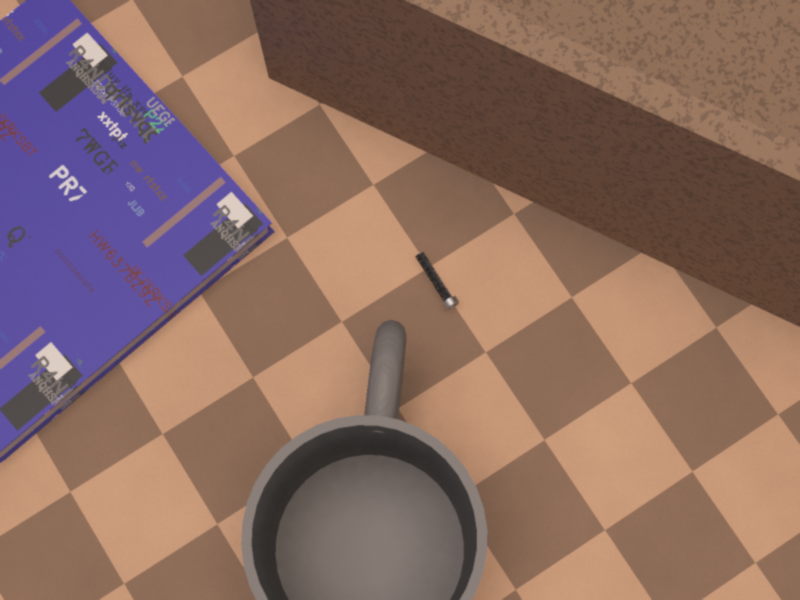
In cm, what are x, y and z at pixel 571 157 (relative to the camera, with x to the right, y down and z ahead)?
(5.7, -4.7, 43.9)

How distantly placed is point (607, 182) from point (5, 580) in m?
0.25

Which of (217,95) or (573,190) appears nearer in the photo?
(573,190)

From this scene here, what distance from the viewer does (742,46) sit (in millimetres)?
509

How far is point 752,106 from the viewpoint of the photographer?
1.652ft

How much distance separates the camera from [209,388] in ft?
1.58

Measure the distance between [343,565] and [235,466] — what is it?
0.05m

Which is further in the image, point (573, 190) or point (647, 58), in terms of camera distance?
point (647, 58)

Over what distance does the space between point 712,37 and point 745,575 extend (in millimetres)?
202

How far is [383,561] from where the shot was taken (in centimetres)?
46.4

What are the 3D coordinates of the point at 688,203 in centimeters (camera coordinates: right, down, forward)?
(9.3, -3.1, 42.8)

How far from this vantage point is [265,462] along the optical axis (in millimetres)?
476

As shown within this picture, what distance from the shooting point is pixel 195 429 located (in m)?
0.48

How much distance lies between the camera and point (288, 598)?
18.16 inches

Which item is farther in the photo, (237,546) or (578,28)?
(578,28)

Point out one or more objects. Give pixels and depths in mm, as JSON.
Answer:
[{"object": "bolt", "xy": [437, 282], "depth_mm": 486}]

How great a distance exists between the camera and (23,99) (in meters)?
0.49

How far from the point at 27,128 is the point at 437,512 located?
206 mm
